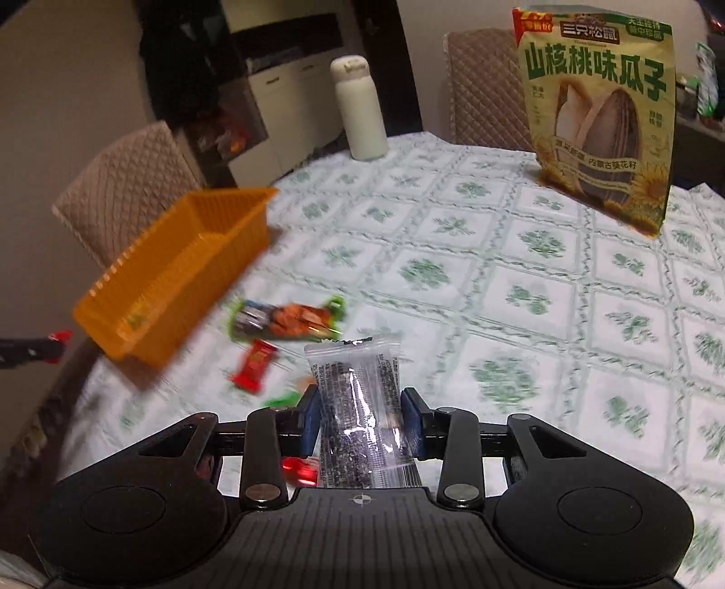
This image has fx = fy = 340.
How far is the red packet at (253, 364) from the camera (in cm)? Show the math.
Physical size ≈ 4.5 cm
Endpoints: (242, 389), (264, 341)
Size in the image = √((264 − 242)² + (389 − 341)²) = 53 px
Depth = focal length × physical size / size in the image = 340 × 4.5 / 53 = 28.9 cm
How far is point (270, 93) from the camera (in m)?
1.925
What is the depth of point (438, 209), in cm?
39.3
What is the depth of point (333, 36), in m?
2.215
